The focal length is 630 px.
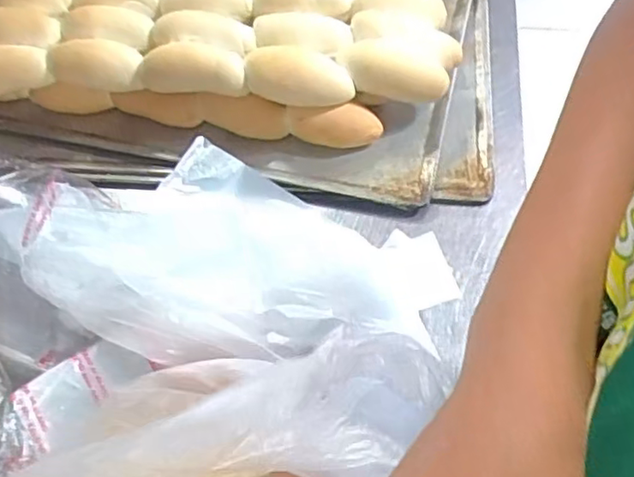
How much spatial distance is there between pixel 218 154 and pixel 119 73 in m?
0.111

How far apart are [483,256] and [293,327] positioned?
0.166m

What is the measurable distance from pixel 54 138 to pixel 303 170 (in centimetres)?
23.2

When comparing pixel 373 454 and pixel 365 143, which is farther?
pixel 365 143

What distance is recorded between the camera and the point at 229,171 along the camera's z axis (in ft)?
1.663

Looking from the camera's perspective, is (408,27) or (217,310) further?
(408,27)

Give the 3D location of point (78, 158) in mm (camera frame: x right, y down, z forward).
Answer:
(-212, -71, 562)

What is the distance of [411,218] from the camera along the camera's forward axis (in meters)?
0.511

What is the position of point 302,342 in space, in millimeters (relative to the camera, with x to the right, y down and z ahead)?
(-10, 71, 432)

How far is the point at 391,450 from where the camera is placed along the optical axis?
0.269 metres

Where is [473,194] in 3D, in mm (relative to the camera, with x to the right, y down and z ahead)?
(129, -36, 520)

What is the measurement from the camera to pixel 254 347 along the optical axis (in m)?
0.427

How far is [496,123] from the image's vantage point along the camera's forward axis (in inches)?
21.94

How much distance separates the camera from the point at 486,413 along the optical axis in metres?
0.210

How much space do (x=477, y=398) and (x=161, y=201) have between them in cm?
32.7

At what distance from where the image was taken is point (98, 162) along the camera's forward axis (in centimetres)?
55.9

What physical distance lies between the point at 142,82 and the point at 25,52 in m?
0.101

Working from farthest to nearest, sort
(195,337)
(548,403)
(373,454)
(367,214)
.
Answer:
(367,214) → (195,337) → (373,454) → (548,403)

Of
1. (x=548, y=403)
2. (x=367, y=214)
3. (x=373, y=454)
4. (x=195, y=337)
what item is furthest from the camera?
(x=367, y=214)

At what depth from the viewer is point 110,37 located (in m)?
0.532

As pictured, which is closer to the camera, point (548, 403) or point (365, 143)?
point (548, 403)

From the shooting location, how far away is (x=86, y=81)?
1.733 ft

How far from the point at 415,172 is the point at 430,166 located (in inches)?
0.56
